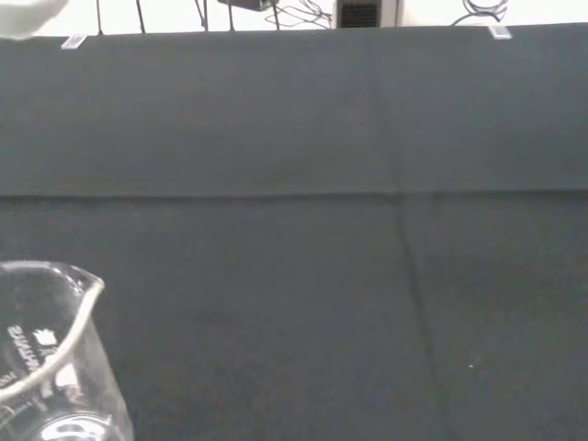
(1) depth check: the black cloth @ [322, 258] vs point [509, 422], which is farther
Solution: Between point [509, 422] and the black cloth @ [322, 258], the one that lies farther from the camera is the black cloth @ [322, 258].
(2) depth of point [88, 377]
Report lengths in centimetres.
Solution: The estimated depth of point [88, 377] from the camera is 23 centimetres.
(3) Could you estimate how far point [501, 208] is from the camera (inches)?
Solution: In camera coordinates, point [501, 208] has a depth of 16 inches.
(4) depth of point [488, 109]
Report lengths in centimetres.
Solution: Measured from the camera, point [488, 109] is 52 centimetres away.
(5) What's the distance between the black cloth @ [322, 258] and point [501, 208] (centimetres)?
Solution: A string stretched from the black cloth @ [322, 258] to point [501, 208] would measure 14 centimetres.
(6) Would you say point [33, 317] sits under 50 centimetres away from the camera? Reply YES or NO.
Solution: YES.
